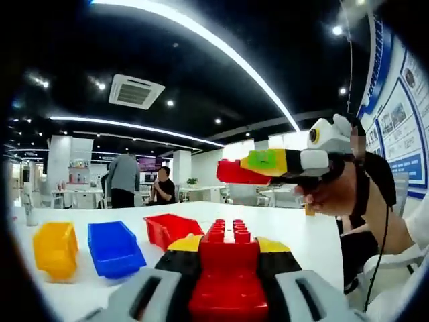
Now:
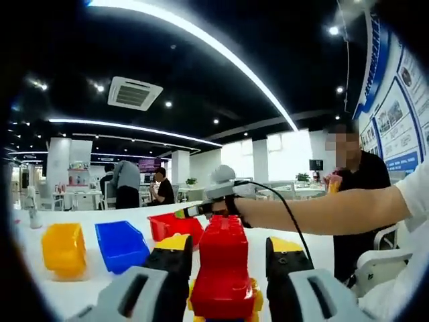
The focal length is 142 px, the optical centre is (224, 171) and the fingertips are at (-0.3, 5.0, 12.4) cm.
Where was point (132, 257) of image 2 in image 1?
[125, 260]
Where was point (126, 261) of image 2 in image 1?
[118, 265]
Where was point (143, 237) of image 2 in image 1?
[136, 239]
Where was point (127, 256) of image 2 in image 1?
[119, 260]
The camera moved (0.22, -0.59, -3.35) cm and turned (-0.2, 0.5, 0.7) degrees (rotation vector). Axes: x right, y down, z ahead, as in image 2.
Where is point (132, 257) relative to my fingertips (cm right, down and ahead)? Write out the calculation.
Same point in image 1: (125, 260)
Lens distortion: too large to triangulate
Depth by eye ≈ 20.8 cm
Right of the camera ≈ -19.0 cm
Down from the camera ≈ 17.6 cm
Offset = (right, down, depth) - fingertips = (-19.0, 17.6, 20.8) - (-0.3, 5.0, 12.4) = (-18.7, 12.6, 8.4) cm
Between the fingers? no
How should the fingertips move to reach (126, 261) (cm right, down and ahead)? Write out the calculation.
Same point in image 1: (118, 265)
Lens distortion: too large to triangulate
Depth by eye ≈ 19.3 cm
Right of the camera ≈ -19.9 cm
Down from the camera ≈ 18.1 cm
Offset = (right, down, depth) - fingertips = (-19.9, 18.1, 19.3) - (-0.3, 5.0, 12.4) = (-19.6, 13.1, 6.9) cm
Between the fingers? no
